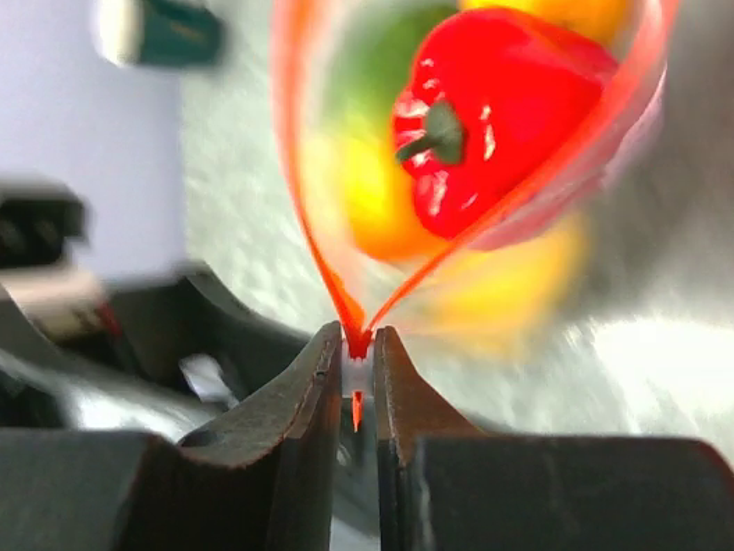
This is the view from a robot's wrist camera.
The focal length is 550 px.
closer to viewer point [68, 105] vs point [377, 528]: point [377, 528]
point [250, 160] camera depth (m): 0.622
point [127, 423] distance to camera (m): 0.178
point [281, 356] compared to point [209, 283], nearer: point [281, 356]
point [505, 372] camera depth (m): 0.396
